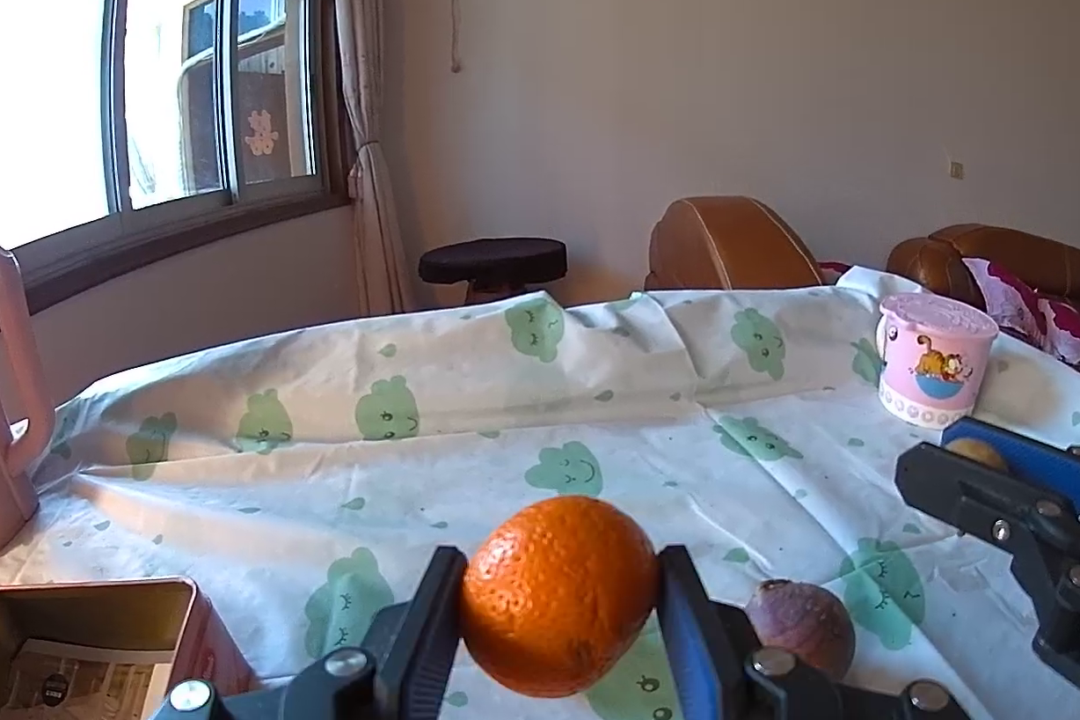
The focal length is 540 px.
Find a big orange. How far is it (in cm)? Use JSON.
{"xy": [560, 597], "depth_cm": 9.3}
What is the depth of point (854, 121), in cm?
195.4
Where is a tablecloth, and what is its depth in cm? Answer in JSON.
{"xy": [418, 491], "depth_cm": 29.6}
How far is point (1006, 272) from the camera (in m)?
1.651
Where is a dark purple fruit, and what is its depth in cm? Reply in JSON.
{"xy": [800, 628], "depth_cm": 14.5}
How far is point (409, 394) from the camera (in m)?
0.357
